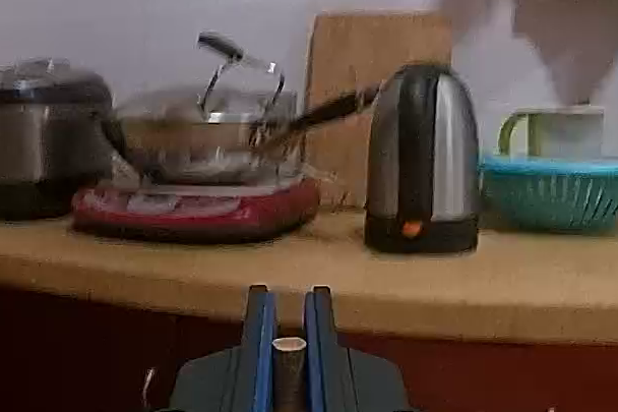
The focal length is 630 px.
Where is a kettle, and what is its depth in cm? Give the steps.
Location: (422, 135)
Edge pixels: (368, 156), (477, 159)
Apparent size = √((477 − 368)² + (159 − 156)²) = 109 px
Physical size ≈ 13.4 cm
Distance = focal length × physical size ÷ apparent size = 630 × 13.4 ÷ 109 = 77.4 cm
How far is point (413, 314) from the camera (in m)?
0.57
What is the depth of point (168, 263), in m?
0.69
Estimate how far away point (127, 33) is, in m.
1.27
